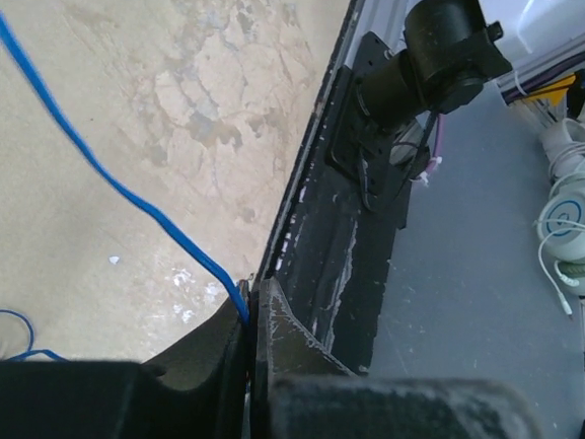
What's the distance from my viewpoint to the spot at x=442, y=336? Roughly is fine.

Roughly 43 cm from the viewpoint.

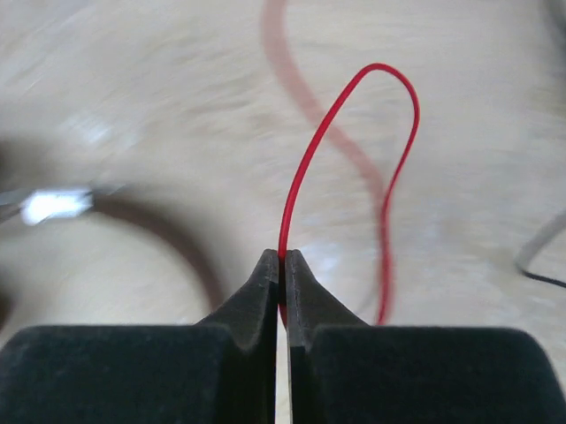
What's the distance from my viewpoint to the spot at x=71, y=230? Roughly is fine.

Roughly 23 cm from the viewpoint.

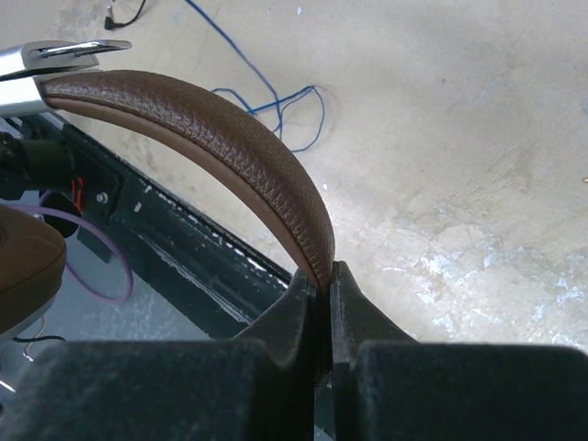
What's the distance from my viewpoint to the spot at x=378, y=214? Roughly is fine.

Roughly 36 cm from the viewpoint.

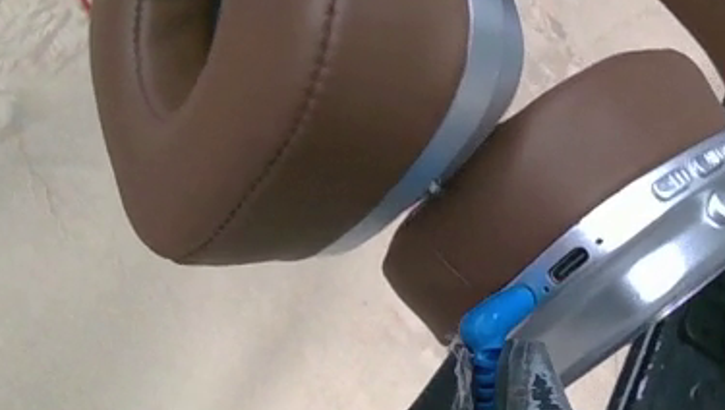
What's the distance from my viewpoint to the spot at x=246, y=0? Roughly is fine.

Roughly 12 cm from the viewpoint.

